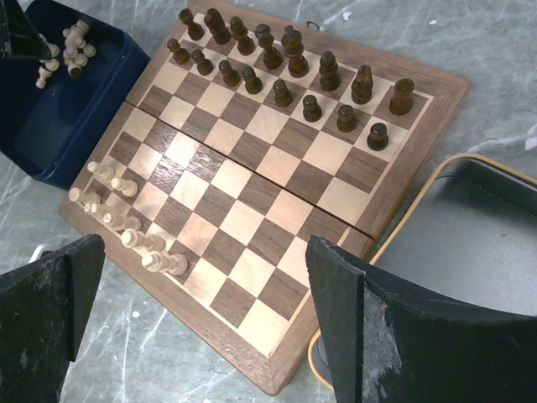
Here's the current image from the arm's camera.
Operator: What advance is still needed to bring the fingertips level with the pale pawn near column 126, row 186? Round it. Use a full sentence.
Robot: Moving straight along its axis, the tool tip reaches the level of the pale pawn near column 126, row 186 after 0.16 metres.
Operator: How much left-right adjustment before the fingers are lined up with the pale pawn near column 126, row 186? Round it. Use a full sentence.
Robot: Taken left-right from the claw, the pale pawn near column 126, row 186 is located 0.08 metres left.
Operator: How much approach distance remains between the fingertips and the dark blue tray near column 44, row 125? Round it. Use a full sentence.
Robot: The dark blue tray lies ahead of the gripper tips, along the gripper axis, by 0.29 metres.
Operator: How far does the hand need to go straight ahead to be even with the board near column 230, row 220? Round it. Use a full sentence.
Robot: Counting only the direction the gripper points, the board near column 230, row 220 is ahead of the jaw tips by 0.11 metres.
Operator: State the lateral offset of the dark blue tray with respect to the gripper tips. Round it. Use a full sentence.
Robot: Centering the tool tip on the dark blue tray calls for a sideways translation of 0.22 metres left.
Operator: Gripper needs to go left or right to reach the board near column 230, row 220? Use a full sentence.
Robot: In this image, the board near column 230, row 220 sits on the gripper's right.
